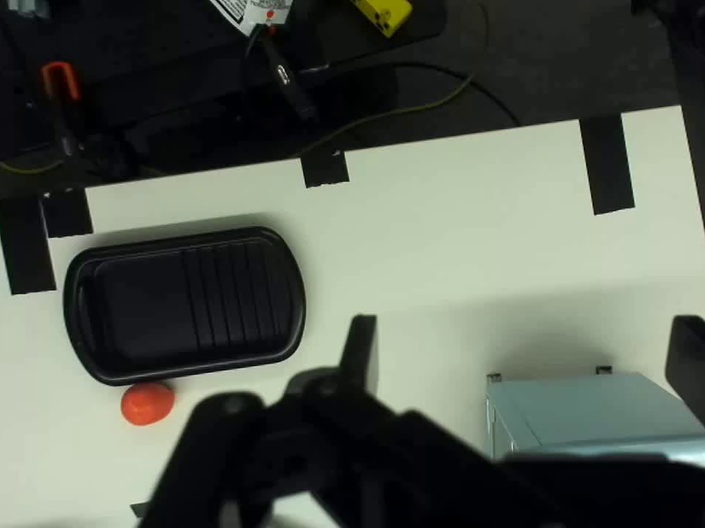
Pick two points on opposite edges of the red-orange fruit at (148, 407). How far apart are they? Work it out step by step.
Physical span ~ 4.7 cm
Edges: (147, 382), (150, 425)
Span in pixels = sqrt((150 - 147)**2 + (425 - 382)**2) = 43 px
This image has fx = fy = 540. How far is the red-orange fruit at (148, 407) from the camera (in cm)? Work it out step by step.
Depth = focal length * physical span / span in pixels = 540 * 4.7 / 43 = 59.0 cm
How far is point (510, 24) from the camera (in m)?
1.351
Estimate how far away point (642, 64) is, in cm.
137.1
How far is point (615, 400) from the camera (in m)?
0.538
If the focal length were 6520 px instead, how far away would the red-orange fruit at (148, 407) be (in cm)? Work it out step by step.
Depth = focal length * physical span / span in pixels = 6520 * 4.7 / 43 = 712.7 cm
